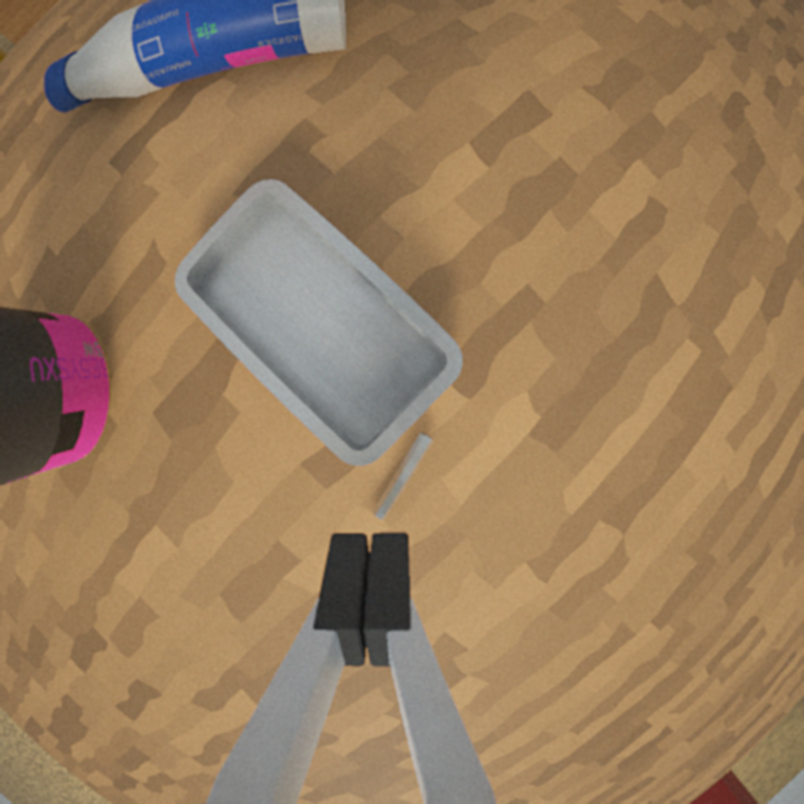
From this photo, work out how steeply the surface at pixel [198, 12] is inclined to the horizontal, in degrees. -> around 29 degrees
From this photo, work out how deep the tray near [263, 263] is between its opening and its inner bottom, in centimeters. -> around 1.2 centimetres
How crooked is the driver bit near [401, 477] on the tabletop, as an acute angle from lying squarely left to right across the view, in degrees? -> around 59 degrees
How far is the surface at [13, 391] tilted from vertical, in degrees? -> around 0 degrees
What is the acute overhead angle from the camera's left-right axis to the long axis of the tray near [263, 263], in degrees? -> around 44 degrees
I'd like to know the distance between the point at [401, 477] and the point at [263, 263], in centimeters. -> around 9.2 centimetres
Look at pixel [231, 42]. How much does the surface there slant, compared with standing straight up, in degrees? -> around 15 degrees
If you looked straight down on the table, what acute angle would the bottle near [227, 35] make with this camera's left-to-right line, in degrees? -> around 4 degrees
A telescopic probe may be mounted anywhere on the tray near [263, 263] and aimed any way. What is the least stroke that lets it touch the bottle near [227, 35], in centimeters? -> around 6.3 centimetres
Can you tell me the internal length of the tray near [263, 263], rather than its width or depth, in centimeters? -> around 8.8 centimetres
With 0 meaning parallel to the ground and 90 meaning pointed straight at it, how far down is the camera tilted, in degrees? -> around 85 degrees
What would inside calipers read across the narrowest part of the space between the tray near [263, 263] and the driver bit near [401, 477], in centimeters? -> around 0.6 centimetres
